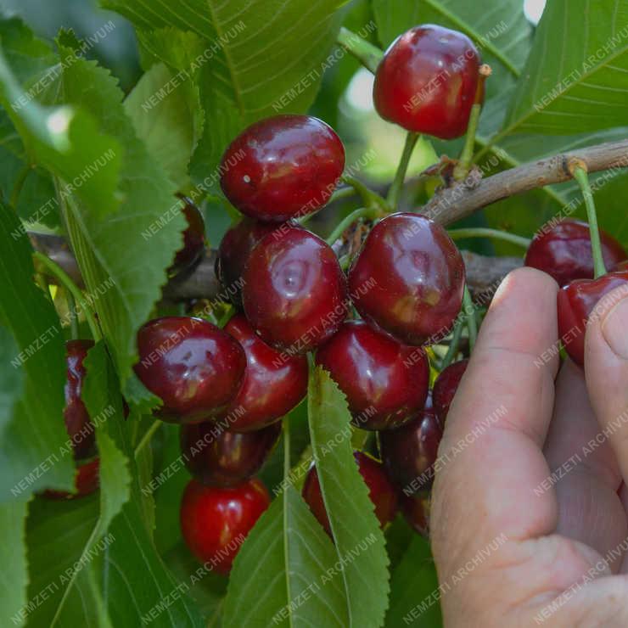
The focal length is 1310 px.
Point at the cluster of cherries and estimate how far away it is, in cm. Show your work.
Pixel: (310, 316)
Edges: (192, 551), (448, 30)
Size in pixels = sqrt((448 - 192)**2 + (551 - 30)**2) = 580 px
Real size ~ 11.3 cm
Depth = focal length * real size / size in pixels = 1310 * 11.3 / 580 = 25.5 cm
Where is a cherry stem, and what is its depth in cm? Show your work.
Pixel: (591, 213)
Edges: (577, 159), (602, 275)
Size in pixels = sqrt((602 - 577)**2 + (275 - 159)**2) = 119 px
Real size ~ 2.4 cm
Depth = focal length * real size / size in pixels = 1310 * 2.4 / 119 = 26.4 cm
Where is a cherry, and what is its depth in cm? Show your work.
Pixel: (409, 278)
Edges: (397, 214), (422, 344)
Size in pixels = sqrt((422 - 397)**2 + (344 - 214)**2) = 132 px
Real size ~ 2.5 cm
Depth = focal length * real size / size in pixels = 1310 * 2.5 / 132 = 24.8 cm
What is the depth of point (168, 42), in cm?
26.2
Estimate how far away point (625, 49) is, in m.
0.277
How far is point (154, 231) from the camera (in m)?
0.208
